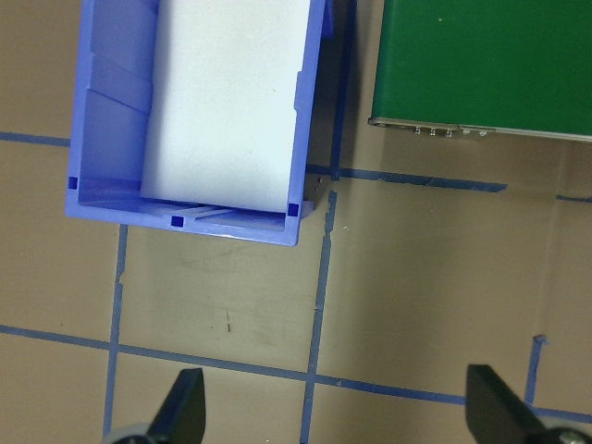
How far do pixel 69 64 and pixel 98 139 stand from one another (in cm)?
18.9

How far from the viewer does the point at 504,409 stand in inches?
4.51

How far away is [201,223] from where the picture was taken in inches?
13.77

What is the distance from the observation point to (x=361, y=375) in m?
0.489

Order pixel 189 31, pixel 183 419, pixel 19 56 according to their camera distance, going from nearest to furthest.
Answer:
1. pixel 183 419
2. pixel 189 31
3. pixel 19 56

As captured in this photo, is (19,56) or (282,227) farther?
(19,56)

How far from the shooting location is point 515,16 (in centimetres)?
38.1

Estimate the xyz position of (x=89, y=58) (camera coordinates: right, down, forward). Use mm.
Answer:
(-174, -136, 355)

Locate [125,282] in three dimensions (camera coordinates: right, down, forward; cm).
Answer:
(-21.0, 7.2, 51.6)

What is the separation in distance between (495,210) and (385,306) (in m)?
0.158

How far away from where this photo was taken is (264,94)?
44.4 centimetres

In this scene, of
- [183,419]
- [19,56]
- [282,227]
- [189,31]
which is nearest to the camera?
[183,419]

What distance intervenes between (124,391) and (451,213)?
443 millimetres

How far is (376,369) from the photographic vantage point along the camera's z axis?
1.596ft

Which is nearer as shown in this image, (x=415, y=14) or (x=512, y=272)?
(x=415, y=14)

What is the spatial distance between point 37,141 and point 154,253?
0.644 feet

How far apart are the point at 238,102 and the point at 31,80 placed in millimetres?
267

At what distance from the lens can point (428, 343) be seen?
0.477 metres

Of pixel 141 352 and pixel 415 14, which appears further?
pixel 141 352

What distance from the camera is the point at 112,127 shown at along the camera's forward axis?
0.397 metres

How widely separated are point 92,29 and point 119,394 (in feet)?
1.358

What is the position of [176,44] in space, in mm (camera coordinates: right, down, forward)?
(-129, -187, 449)

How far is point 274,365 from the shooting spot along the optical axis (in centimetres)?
50.1
